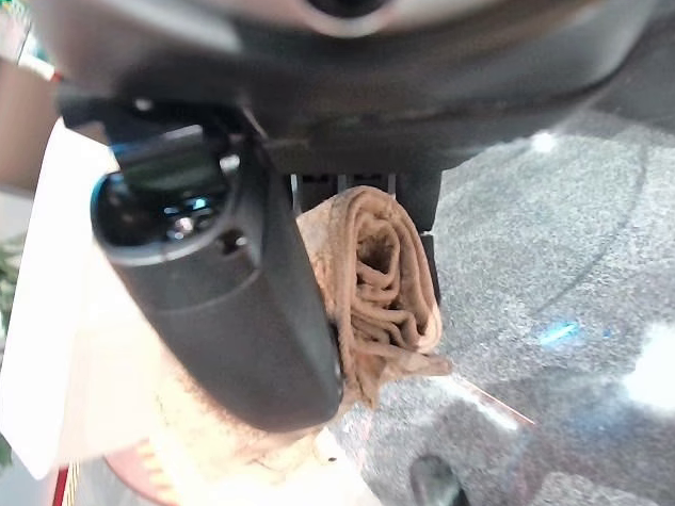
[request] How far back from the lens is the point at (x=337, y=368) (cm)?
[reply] 7.7 centimeters.
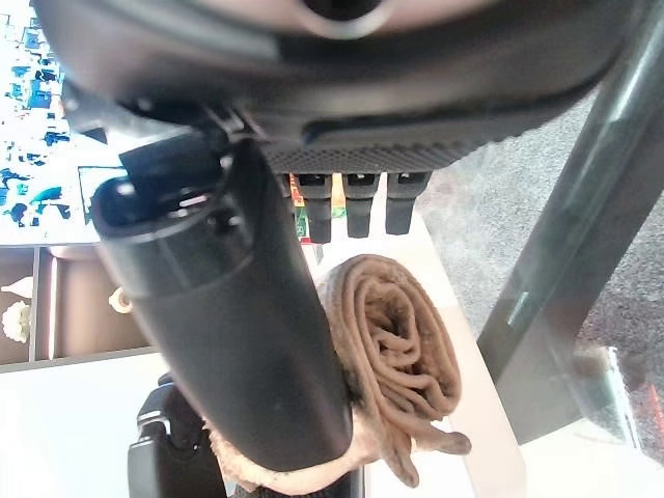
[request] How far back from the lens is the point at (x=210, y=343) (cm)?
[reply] 6.2 centimeters.
